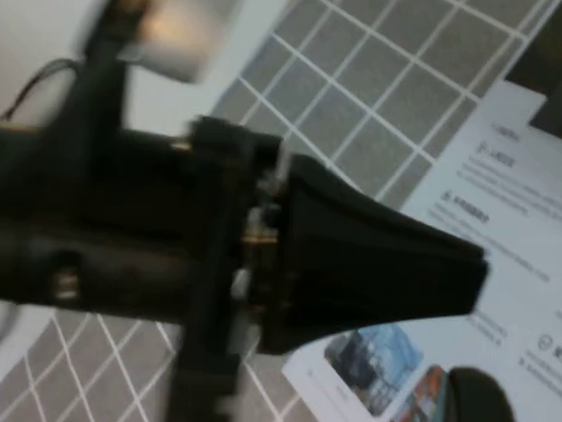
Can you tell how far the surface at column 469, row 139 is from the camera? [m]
0.377
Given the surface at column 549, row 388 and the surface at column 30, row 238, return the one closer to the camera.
surface at column 30, row 238
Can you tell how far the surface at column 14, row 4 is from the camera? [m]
0.693
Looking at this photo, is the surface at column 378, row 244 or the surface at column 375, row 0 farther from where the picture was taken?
surface at column 375, row 0
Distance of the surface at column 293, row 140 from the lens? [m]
0.483
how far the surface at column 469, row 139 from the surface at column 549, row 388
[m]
0.137
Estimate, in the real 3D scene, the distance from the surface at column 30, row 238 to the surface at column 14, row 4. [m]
0.566
